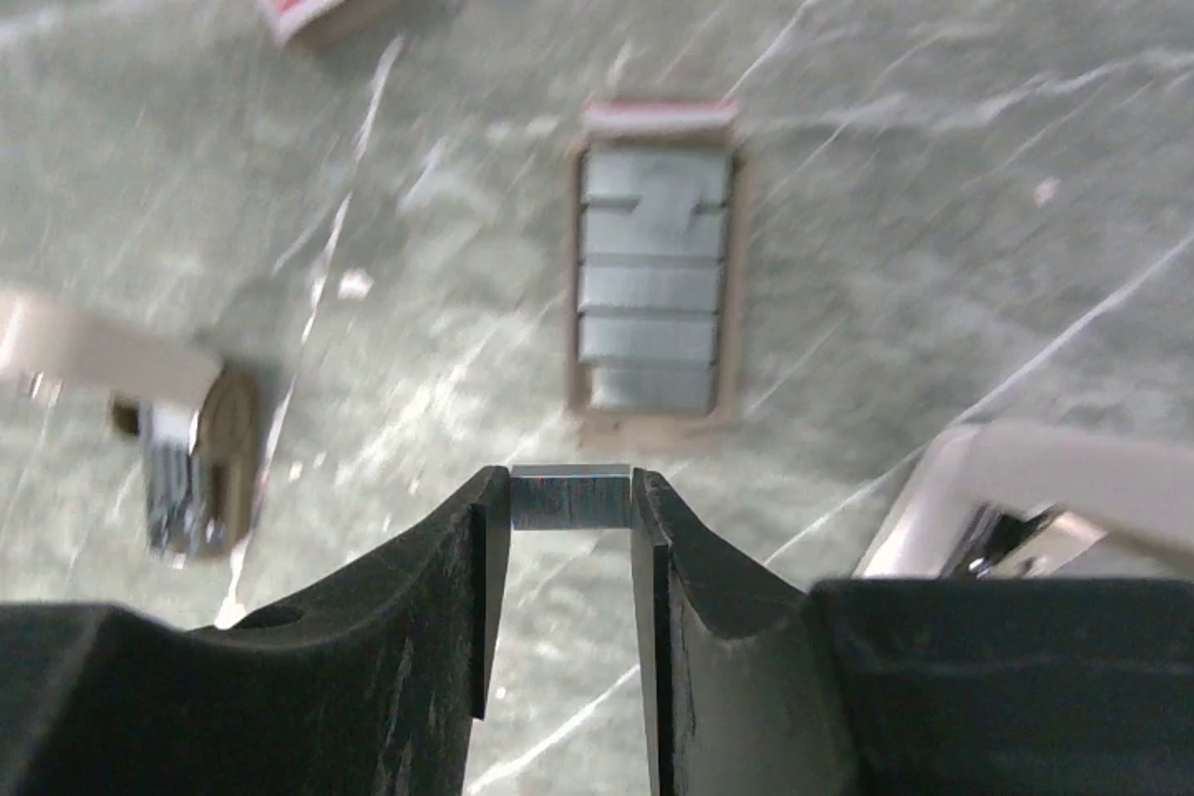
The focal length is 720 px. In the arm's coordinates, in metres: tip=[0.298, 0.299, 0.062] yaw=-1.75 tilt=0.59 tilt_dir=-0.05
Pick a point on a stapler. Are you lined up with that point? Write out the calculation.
Stapler: at (188, 402)
Spot straight below the gripper: (570, 484)
Offset right in the picture ≈ -0.099 m
Offset up in the picture ≈ 0.008 m
Picture right, in the arm's axes = (cos(yaw), sin(yaw)) = (cos(-1.75), sin(-1.75)) = (-0.178, -0.984)
Picture up, in the arm's axes = (-sin(yaw), cos(yaw)) = (0.984, -0.178)
Move = offset right · picture right + offset up · picture up = -0.099 · (-0.178, -0.984) + 0.008 · (0.984, -0.178) = (0.025, 0.096) m
Goal = tip + move = (0.298, 0.299) + (0.025, 0.096) = (0.323, 0.395) m
Distance to move = √(0.025² + 0.096²) = 0.099 m
Lined up (within 0.02 m)? 0.099 ≥ 0.02, so no
